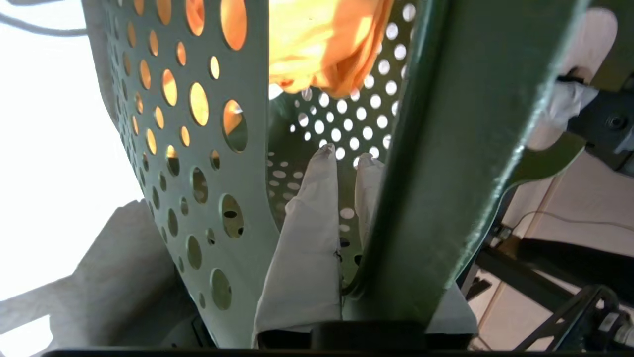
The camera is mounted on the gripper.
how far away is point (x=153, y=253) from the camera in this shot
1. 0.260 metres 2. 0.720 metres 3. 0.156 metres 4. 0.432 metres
4
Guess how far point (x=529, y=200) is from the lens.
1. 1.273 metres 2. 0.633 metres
1
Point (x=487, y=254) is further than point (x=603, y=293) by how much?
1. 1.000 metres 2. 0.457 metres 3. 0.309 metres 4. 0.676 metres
2
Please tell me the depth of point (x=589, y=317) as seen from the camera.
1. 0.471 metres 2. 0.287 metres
1
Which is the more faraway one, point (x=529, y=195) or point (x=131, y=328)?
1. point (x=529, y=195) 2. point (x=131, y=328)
1
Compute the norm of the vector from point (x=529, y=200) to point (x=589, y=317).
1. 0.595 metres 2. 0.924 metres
2
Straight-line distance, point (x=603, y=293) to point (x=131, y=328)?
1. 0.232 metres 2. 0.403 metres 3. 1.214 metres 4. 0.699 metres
4
